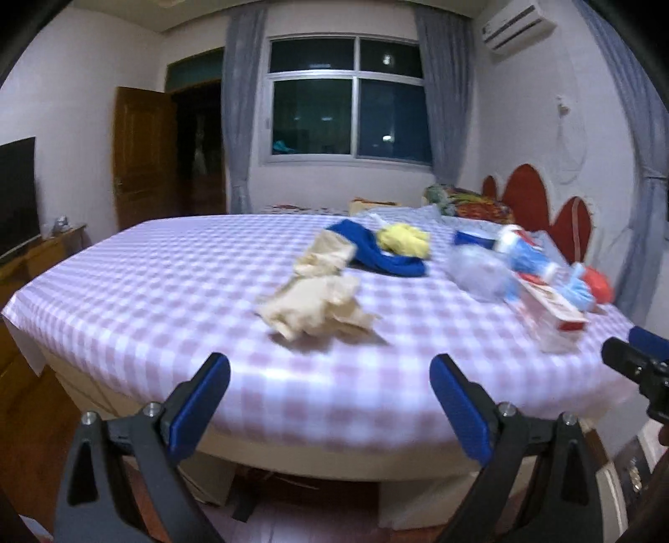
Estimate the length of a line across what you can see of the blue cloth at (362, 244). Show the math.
Real span ≈ 12.8 cm
Edge pixels: (329, 226), (417, 276)
Span in the image = √((417 − 329)² + (276 − 226)²) = 101 px
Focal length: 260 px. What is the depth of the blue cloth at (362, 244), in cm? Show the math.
Distance = focal length × real span / span in the image = 260 × 12.8 / 101 = 33.0 cm
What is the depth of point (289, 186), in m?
2.29
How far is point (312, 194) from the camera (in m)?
2.31
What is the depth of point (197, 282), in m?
0.27
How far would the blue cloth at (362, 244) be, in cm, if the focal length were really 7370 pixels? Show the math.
Distance = focal length × real span / span in the image = 7370 × 12.8 / 101 = 934.0 cm
